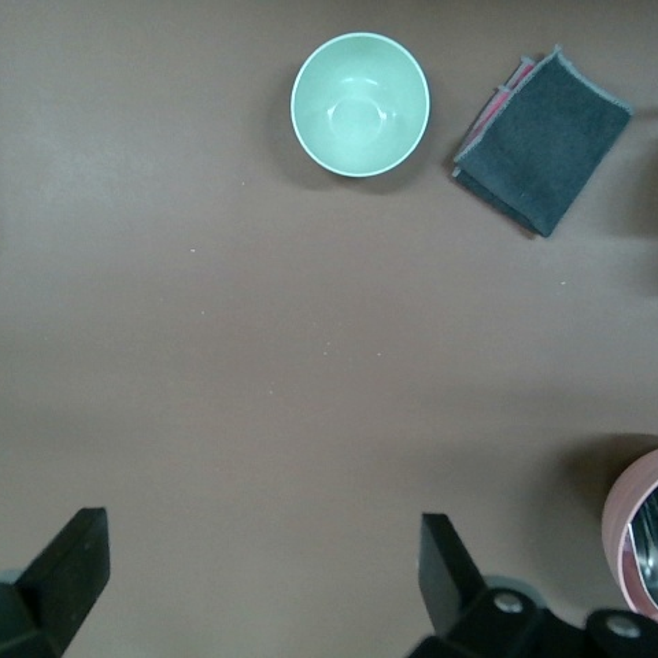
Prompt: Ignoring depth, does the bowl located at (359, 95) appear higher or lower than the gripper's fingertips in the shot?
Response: higher

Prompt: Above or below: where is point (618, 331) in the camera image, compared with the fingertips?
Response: above

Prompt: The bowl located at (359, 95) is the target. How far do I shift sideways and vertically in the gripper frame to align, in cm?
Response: 6.6 centimetres to the right, 23.9 centimetres up

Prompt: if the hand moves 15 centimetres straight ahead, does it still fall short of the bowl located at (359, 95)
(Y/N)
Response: Y

